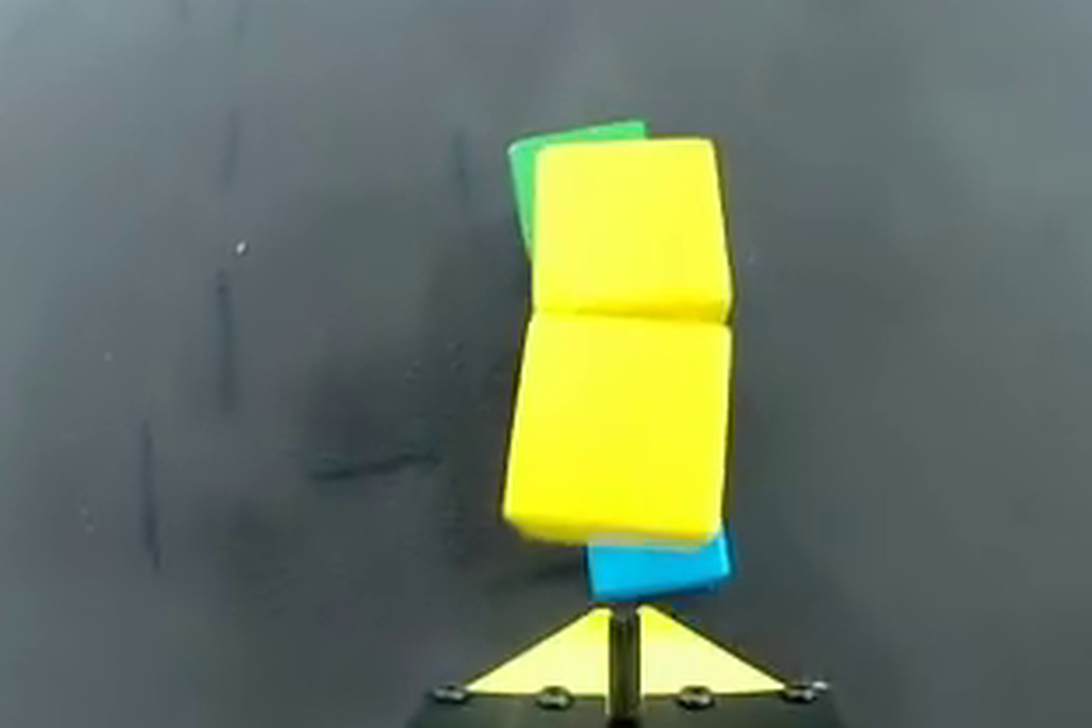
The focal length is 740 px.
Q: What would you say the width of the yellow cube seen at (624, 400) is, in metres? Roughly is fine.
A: 0.03 metres
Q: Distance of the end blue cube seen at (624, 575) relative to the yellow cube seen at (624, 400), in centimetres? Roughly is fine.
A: 6 centimetres
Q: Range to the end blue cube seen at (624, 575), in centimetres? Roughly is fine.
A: 15 centimetres
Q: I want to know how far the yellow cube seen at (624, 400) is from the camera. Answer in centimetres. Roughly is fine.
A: 11 centimetres
